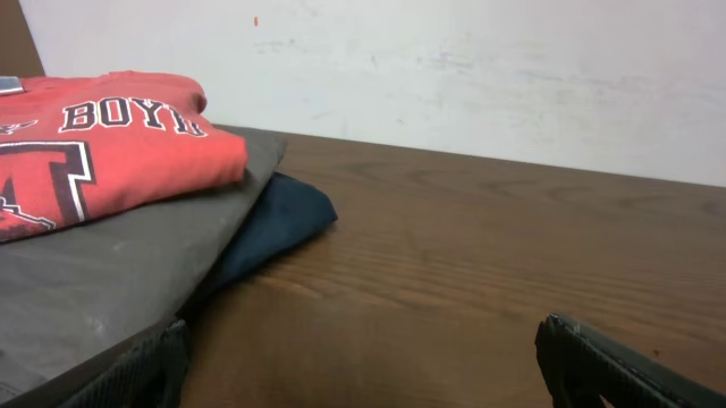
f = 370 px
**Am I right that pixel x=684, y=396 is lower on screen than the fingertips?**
Yes.

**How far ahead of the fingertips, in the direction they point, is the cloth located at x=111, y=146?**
About 5.6 inches, forward only.

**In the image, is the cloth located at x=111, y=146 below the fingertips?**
No.

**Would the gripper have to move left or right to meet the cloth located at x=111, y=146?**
For the cloth located at x=111, y=146, it's left.

